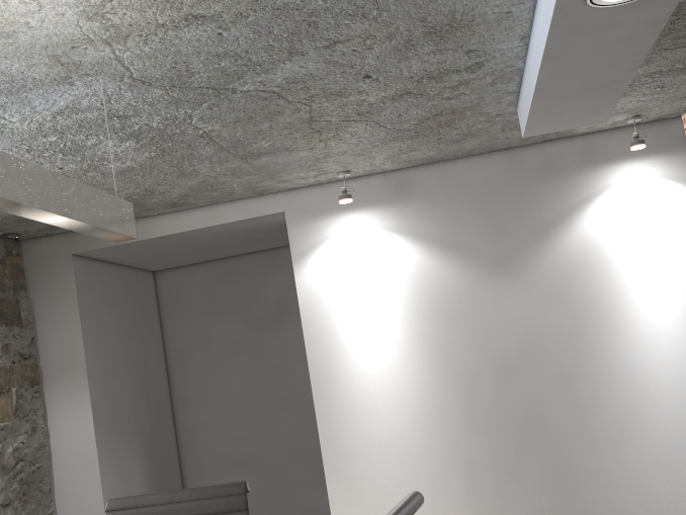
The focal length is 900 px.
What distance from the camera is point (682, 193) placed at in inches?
187

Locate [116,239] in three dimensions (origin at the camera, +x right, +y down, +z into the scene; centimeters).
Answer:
(-69, -6, 272)

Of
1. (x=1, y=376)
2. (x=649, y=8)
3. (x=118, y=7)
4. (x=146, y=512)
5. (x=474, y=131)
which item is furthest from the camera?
(x=1, y=376)

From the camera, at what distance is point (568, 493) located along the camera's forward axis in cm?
469

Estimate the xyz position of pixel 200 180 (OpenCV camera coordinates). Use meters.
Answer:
(-0.71, -0.38, 4.46)

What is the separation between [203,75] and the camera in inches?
116

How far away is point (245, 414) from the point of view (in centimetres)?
636

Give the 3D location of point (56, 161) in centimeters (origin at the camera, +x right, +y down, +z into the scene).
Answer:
(-119, -40, 369)

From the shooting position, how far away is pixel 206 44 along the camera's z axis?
2.68 metres

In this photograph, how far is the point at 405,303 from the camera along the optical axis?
4.91 m

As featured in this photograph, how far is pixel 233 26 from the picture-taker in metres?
2.58

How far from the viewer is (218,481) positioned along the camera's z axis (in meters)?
6.35

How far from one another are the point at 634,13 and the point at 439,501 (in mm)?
2963

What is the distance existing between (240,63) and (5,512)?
288cm

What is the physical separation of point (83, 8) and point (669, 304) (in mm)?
3489

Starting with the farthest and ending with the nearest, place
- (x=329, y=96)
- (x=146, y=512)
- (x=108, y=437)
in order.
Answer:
(x=108, y=437), (x=329, y=96), (x=146, y=512)

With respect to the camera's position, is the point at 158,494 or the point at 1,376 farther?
the point at 1,376

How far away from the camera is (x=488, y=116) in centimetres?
413

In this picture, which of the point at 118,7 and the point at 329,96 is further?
the point at 329,96

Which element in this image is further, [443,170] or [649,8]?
[443,170]

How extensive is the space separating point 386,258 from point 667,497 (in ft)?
6.25

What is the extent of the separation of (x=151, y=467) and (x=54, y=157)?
9.39ft

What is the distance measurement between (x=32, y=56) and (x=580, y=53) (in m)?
1.69
